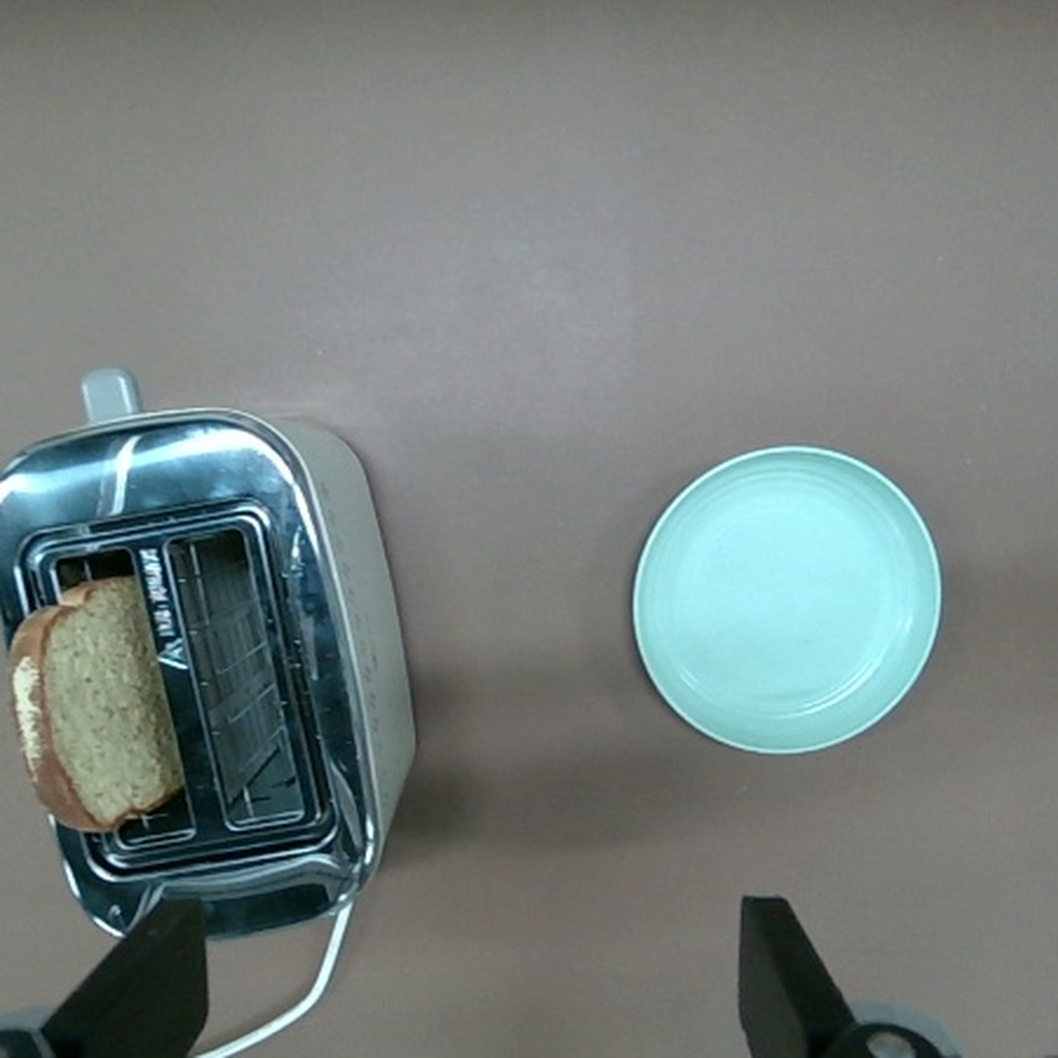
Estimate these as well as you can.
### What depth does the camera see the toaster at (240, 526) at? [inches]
16.0 inches.

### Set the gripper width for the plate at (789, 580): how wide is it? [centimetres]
19.8 centimetres.

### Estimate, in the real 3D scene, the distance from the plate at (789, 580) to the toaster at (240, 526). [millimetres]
355 millimetres.

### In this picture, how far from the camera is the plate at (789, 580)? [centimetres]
59.6 centimetres.

